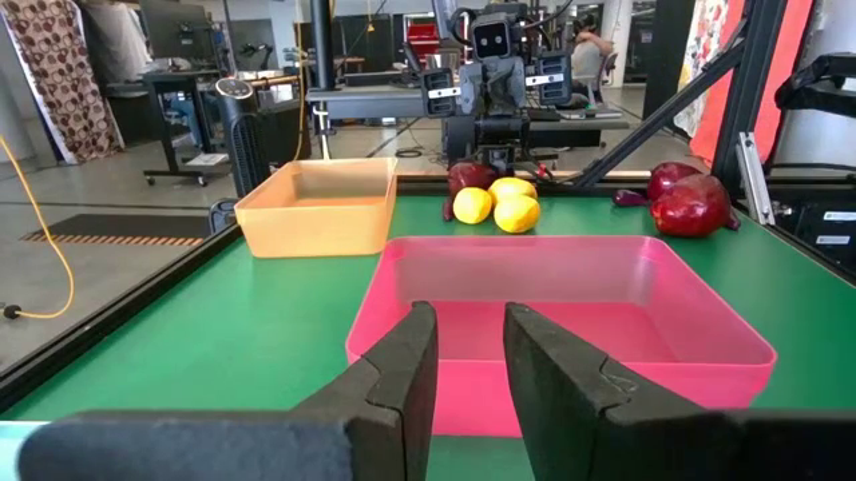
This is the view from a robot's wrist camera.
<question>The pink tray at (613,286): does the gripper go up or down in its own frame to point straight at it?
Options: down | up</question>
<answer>down</answer>
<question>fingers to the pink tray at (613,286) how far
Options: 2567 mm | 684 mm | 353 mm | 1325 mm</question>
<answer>353 mm</answer>
